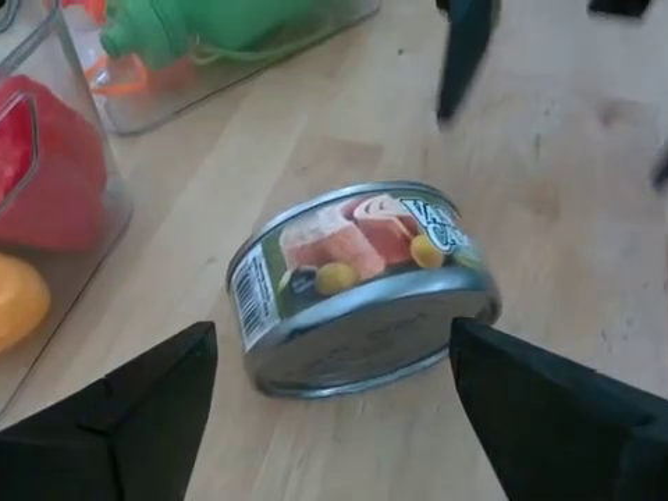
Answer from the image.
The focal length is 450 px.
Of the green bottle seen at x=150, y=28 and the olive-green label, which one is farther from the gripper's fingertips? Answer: green bottle
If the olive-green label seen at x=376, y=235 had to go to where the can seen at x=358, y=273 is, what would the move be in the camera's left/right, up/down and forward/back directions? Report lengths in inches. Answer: left: 0.2; down: 0.4; back: 0.2
